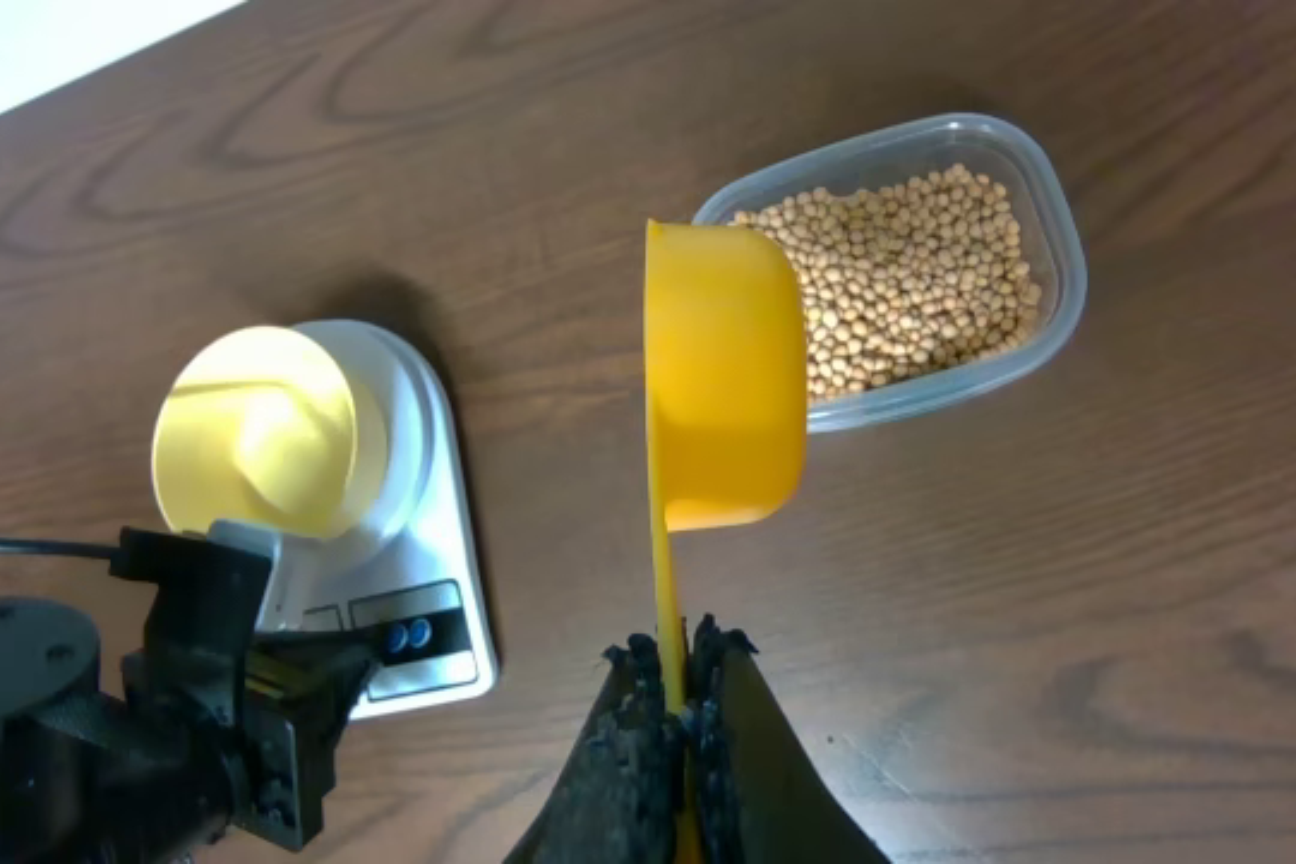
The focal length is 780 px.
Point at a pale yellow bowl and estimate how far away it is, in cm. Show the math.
Pixel: (270, 428)
Opposite edges: (157, 426), (385, 435)
Size in pixels = √((385 − 157)² + (435 − 426)²) = 228 px
Real size ≈ 11.7 cm
Depth = focal length × real size / size in pixels = 780 × 11.7 / 228 = 40.0 cm
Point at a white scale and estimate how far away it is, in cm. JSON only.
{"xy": [387, 574], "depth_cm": 41.8}
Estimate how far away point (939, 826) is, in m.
0.355
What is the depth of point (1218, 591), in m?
0.342
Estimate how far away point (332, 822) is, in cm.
42.9
